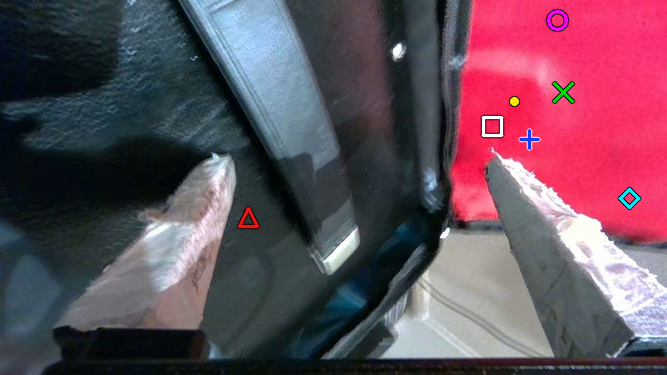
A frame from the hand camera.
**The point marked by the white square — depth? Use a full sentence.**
From the lens, the point marked by the white square is about 8.4 inches away.

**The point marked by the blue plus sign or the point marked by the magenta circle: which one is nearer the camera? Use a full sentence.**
Comparing how far the point marked by the blue plus sign and the point marked by the magenta circle are from the camera, the nearer is the point marked by the magenta circle.

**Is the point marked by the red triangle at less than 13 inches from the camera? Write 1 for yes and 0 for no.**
1

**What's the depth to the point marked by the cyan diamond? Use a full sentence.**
From where the picture was taken, the point marked by the cyan diamond is about 8.1 inches away.

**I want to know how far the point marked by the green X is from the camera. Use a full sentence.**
The z-distance from the camera to the point marked by the green X is 7.2 inches.

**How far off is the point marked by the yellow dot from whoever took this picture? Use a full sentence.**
The range from the camera to the point marked by the yellow dot is 7.8 inches.

